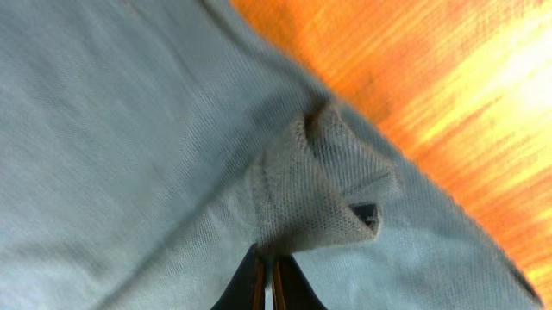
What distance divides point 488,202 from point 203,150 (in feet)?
0.36

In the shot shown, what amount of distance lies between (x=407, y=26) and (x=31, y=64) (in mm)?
143

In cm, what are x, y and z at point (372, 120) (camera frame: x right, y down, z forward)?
(3.5, -1.2, 9.9)

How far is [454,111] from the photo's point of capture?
93 millimetres

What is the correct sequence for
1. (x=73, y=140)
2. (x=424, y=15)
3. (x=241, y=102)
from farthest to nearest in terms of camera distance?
(x=73, y=140), (x=241, y=102), (x=424, y=15)

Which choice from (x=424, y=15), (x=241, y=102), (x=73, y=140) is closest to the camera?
(x=424, y=15)

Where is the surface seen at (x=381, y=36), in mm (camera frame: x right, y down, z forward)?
(34, -37, 88)

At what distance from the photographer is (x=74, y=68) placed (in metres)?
0.11

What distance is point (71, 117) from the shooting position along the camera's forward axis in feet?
0.40

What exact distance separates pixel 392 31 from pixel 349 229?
0.243 ft

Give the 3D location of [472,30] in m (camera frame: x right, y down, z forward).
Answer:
(0.060, -0.037, 0.083)

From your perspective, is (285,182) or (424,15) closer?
(424,15)

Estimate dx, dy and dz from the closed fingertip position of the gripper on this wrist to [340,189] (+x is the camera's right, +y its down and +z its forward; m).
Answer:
(0.026, -0.021, 0.014)

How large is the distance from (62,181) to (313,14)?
0.14 metres

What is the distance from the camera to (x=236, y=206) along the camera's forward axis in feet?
0.40

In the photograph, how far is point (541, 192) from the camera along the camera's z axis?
9.8 centimetres

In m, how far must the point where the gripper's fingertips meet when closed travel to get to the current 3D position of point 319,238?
0.03

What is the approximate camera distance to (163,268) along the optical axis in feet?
0.50

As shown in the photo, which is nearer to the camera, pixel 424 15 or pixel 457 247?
pixel 424 15

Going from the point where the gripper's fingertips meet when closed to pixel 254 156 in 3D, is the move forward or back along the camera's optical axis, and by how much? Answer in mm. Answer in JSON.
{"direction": "forward", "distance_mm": 18}

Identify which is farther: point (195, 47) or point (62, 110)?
point (62, 110)

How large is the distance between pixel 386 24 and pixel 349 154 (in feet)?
0.14

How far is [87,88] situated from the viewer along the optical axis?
4.48 inches

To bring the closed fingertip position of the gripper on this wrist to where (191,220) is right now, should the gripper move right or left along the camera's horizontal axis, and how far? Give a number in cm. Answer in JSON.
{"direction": "left", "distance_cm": 3.9}

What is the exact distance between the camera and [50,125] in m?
0.12

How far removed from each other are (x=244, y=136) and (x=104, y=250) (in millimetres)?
112

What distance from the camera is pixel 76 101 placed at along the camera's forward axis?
117 millimetres
